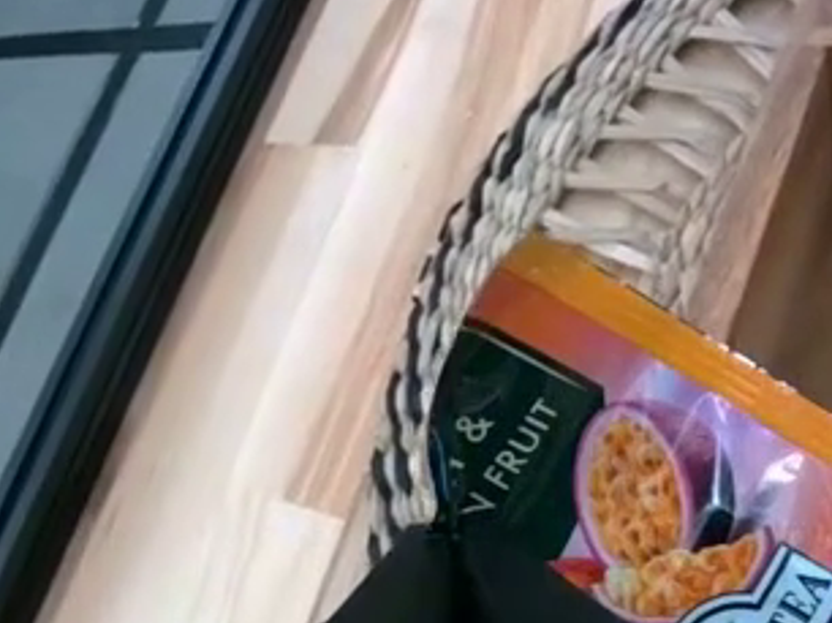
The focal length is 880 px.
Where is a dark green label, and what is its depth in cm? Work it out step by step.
Pixel: (517, 403)
Endpoints: (436, 423), (574, 454)
Size in the image = √((574 - 436)² + (454 - 423)²) = 141 px
True size ≈ 1.7 cm
Distance from the camera = focal length × true size / size in the image = 880 × 1.7 / 141 = 10.6 cm
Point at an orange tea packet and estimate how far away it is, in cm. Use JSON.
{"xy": [735, 520], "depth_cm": 10.7}
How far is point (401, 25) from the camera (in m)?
0.297
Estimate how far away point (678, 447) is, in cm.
10.7
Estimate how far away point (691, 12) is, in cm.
23.6
